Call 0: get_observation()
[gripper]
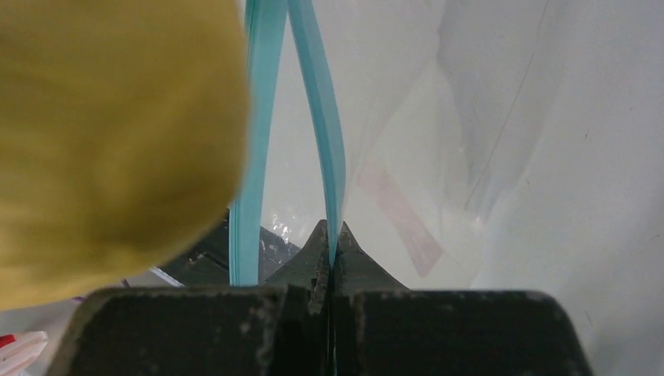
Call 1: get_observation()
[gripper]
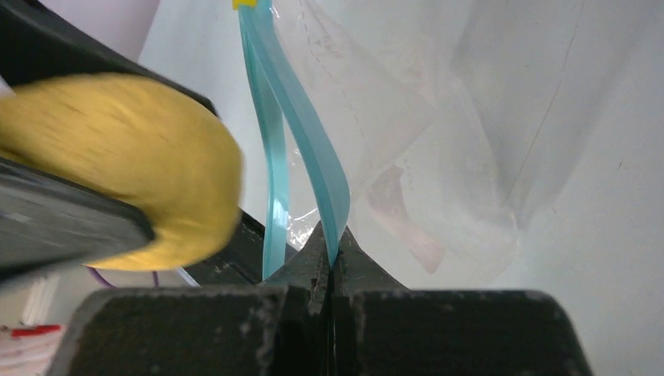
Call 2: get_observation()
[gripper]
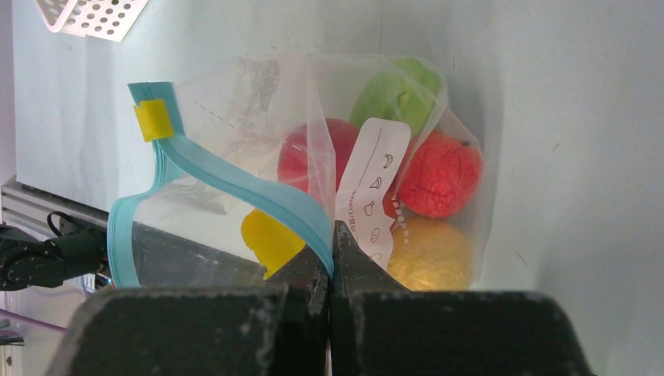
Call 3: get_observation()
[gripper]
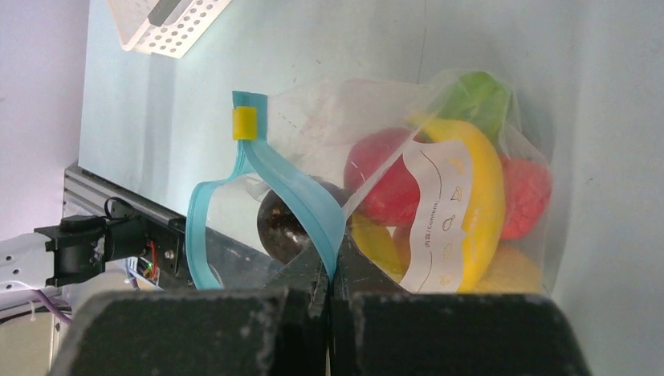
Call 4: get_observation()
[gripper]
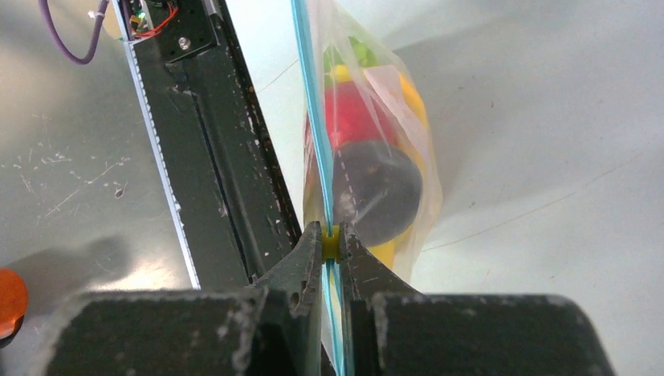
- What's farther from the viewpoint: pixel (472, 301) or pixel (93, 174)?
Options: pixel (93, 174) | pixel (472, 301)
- pixel (93, 174)
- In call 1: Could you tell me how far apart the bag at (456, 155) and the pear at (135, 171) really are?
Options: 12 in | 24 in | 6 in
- 12 in
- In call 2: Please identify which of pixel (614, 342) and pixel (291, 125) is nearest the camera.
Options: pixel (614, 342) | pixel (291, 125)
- pixel (614, 342)
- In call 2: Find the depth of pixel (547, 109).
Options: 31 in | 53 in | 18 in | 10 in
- 10 in
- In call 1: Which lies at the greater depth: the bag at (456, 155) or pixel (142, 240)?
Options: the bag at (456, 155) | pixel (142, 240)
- the bag at (456, 155)
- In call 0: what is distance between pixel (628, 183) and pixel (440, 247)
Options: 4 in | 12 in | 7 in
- 7 in
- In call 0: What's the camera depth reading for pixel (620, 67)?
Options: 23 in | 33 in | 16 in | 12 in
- 12 in
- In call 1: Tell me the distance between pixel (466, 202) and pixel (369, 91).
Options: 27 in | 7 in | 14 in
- 7 in
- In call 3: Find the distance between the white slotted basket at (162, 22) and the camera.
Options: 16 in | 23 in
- 16 in
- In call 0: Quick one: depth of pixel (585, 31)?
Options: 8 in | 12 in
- 12 in
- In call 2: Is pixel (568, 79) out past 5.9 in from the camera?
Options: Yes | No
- Yes
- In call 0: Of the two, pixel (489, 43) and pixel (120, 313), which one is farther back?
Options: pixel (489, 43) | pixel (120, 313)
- pixel (489, 43)
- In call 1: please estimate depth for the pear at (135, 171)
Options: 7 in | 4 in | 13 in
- 4 in
